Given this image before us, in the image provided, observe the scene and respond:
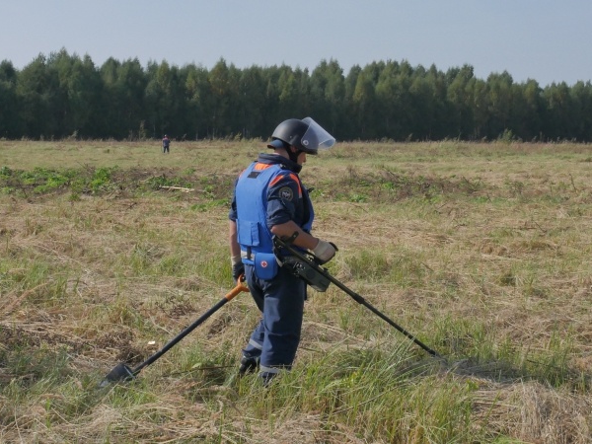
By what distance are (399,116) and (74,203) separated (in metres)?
53.8

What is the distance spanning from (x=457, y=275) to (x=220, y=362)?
3.45 meters

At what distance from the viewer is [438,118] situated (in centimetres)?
6573

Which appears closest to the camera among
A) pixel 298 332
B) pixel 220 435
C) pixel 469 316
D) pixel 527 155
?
pixel 220 435

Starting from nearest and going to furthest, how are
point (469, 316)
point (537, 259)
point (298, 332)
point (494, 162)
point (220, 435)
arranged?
point (220, 435) < point (298, 332) < point (469, 316) < point (537, 259) < point (494, 162)

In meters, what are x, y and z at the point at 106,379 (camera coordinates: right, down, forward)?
(-1.09, 0.90, 4.38)

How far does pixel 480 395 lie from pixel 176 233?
6326 millimetres

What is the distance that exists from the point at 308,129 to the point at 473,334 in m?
2.05

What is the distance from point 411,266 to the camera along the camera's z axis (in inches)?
305

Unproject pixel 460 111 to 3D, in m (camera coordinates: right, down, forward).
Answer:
(14.40, -9.73, 66.05)

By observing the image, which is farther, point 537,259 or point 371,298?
point 537,259

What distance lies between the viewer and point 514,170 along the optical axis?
21.7 m

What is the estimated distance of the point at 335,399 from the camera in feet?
13.5

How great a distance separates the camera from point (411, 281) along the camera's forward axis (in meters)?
7.30

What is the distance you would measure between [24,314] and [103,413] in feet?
7.18

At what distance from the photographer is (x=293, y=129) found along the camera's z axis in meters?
4.46

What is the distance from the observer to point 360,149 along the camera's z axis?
111ft

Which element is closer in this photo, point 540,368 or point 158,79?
point 540,368

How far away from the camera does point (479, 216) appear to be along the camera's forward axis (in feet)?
39.4

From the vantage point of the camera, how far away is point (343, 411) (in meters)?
4.01

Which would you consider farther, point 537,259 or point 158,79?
point 158,79

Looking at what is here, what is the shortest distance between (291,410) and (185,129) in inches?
2237

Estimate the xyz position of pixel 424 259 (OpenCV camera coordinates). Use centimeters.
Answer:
(142, 41, 833)
